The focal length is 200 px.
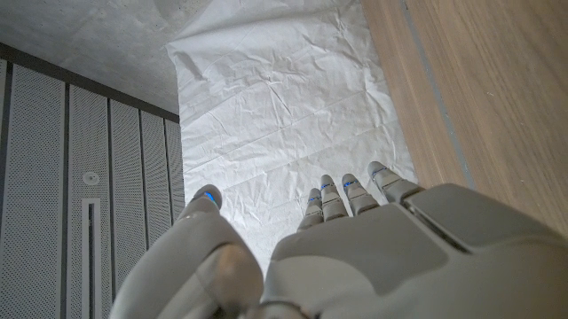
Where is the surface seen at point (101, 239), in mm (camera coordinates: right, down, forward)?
(-1035, 366, 1110)

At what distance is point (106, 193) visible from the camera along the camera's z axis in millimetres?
1185

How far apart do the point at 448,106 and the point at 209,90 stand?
844 millimetres

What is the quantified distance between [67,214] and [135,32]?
3.105 ft

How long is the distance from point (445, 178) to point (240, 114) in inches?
25.93

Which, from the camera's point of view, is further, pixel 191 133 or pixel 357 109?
pixel 191 133

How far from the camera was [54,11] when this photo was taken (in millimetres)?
893

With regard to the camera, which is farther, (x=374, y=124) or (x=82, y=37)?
(x=82, y=37)

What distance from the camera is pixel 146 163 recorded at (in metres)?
1.46

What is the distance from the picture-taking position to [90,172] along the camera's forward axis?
1.14 m

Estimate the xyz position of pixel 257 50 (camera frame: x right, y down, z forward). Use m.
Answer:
(-0.108, -0.436, 0.782)

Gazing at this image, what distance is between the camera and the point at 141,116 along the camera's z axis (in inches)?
59.62

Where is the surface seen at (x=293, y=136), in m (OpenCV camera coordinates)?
(0.029, -0.105, 0.671)

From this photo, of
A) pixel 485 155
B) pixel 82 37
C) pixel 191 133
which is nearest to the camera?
pixel 485 155

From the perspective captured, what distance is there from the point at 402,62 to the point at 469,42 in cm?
22.5

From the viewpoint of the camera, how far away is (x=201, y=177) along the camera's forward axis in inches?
31.57

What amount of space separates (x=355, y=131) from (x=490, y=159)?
391 mm

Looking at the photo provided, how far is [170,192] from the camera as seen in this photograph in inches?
61.83

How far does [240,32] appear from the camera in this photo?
824 millimetres

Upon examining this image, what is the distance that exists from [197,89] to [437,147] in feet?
2.99

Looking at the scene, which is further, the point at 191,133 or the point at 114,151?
the point at 114,151

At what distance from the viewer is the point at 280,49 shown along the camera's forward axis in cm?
73.7

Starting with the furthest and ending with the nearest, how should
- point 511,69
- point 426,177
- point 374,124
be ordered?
1. point 374,124
2. point 426,177
3. point 511,69
